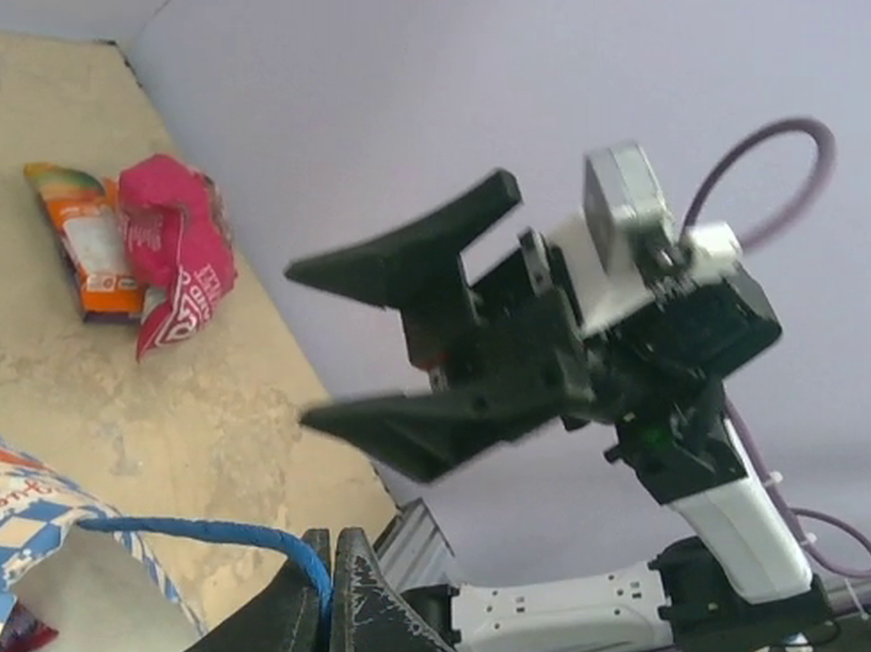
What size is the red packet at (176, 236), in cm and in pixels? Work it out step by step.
Physical span ~ 17.7 cm
Endpoints: (166, 156), (190, 336)
Span in the image = sqrt((190 - 166)**2 + (336 - 156)**2) = 182 px
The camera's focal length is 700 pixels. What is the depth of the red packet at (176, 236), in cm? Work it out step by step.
Depth = focal length * physical span / span in the image = 700 * 17.7 / 182 = 68.1 cm
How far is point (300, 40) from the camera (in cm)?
82.7
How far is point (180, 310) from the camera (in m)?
0.64
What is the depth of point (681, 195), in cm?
72.8
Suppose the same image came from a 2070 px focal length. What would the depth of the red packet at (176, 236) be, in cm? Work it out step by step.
Depth = focal length * physical span / span in the image = 2070 * 17.7 / 182 = 201.3 cm
